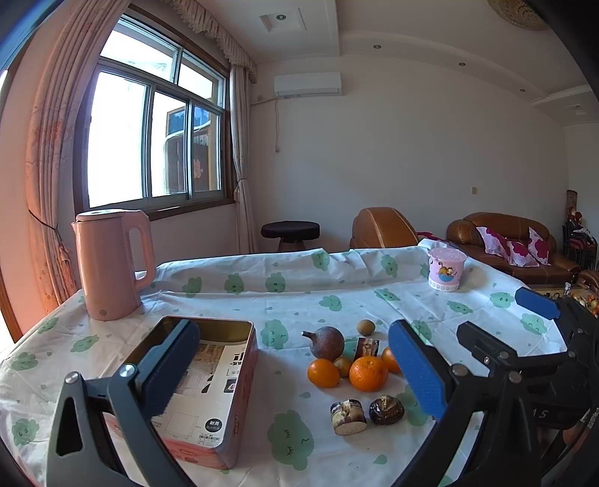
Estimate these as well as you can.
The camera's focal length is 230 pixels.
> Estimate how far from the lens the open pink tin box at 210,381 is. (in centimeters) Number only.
24.1
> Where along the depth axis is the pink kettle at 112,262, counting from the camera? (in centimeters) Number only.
34.7
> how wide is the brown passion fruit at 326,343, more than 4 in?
no
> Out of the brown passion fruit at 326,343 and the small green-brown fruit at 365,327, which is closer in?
brown passion fruit
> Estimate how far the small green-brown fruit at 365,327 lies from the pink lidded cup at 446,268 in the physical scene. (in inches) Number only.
10.7
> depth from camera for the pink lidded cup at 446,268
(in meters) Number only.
0.437
